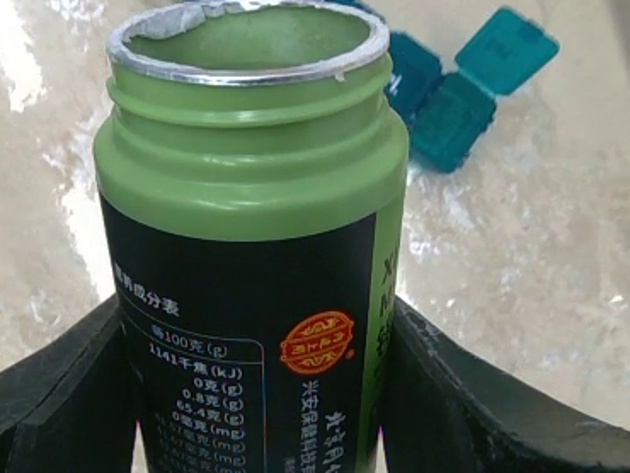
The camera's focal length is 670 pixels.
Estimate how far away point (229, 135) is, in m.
0.09
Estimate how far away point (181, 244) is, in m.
0.09
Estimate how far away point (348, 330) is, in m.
0.10
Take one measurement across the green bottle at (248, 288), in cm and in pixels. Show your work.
Actual size ~ 4.4 cm
Endpoints: (121, 307), (396, 267)
Apparent size = sqrt((396 - 121)**2 + (307 - 267)**2) = 278 px
